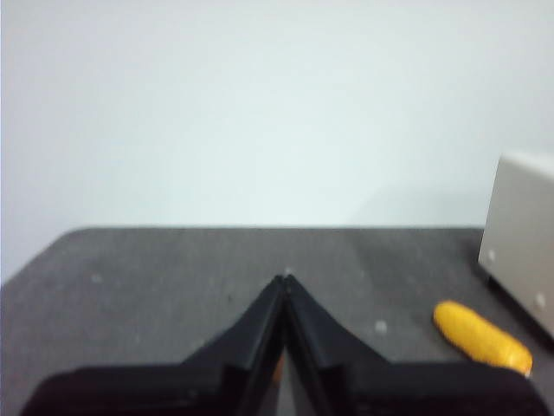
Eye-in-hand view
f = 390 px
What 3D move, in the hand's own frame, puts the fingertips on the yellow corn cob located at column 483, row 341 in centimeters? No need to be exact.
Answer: right by 22, down by 22 and forward by 25
